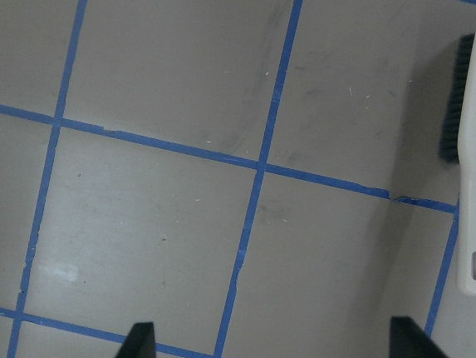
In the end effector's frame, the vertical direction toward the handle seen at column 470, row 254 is down.
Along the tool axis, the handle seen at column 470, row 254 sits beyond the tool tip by 21cm.
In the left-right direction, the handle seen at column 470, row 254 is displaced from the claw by 21cm to the right.
